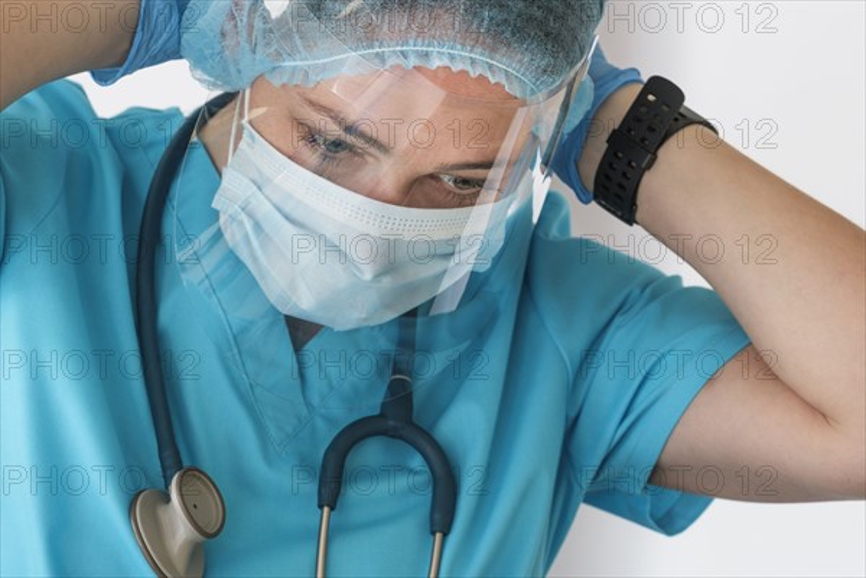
Q1. How far away from the viewer does the blue surgical face mask @ [344, 240] sit? Use cm. A rough figure will do.
A1. About 94 cm

Q2. Find the real distance, not the image one, between the blue surgical face mask @ [344, 240] and the stethoscope tubing @ [150, 289]. Use cm. A rough figure will do.
A2. About 11 cm

